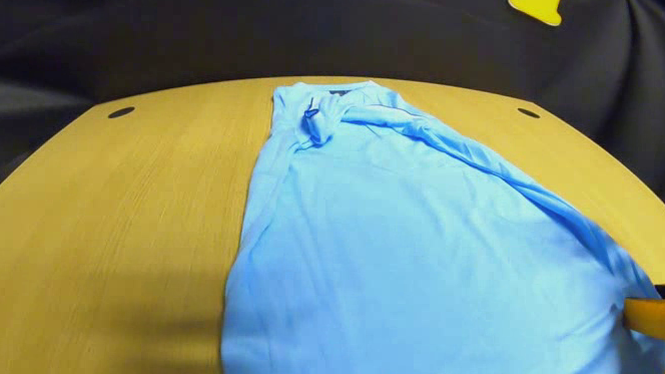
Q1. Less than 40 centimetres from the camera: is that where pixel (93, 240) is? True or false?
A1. True.

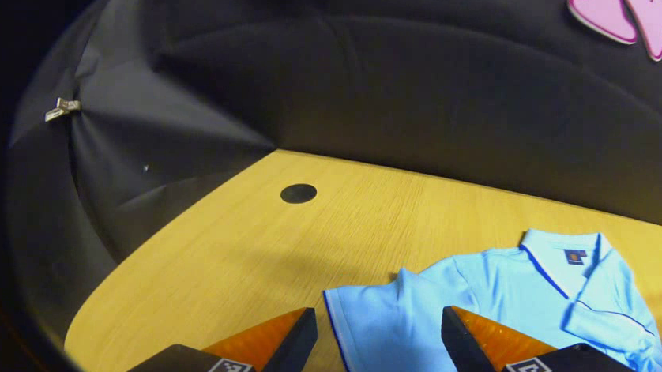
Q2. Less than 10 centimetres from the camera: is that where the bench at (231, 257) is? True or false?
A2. False.

